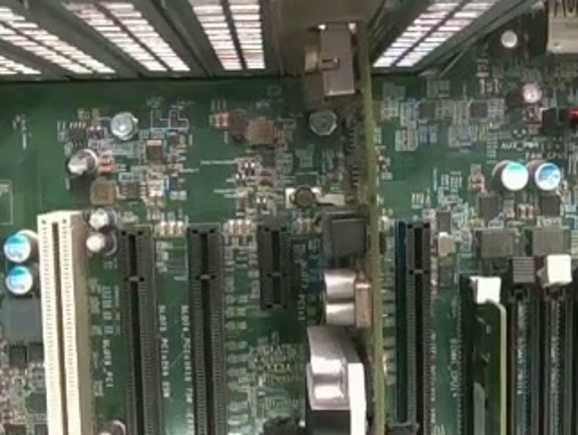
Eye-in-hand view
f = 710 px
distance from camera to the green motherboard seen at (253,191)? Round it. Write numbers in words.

twenty-one centimetres

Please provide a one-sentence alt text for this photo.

The interior of a computer is seen from above, showing a circuit board with several slots, small electronic components and an installed expansion card beneath a row of ventilated metal brackets.

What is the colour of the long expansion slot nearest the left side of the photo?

The long expansion slot nearest the left side is off-white.

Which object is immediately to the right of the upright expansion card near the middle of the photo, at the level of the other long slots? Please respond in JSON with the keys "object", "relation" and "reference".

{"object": "dark expansion slot", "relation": "to the right of", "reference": "upright expansion card"}

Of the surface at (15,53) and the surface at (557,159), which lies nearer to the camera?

the surface at (15,53)

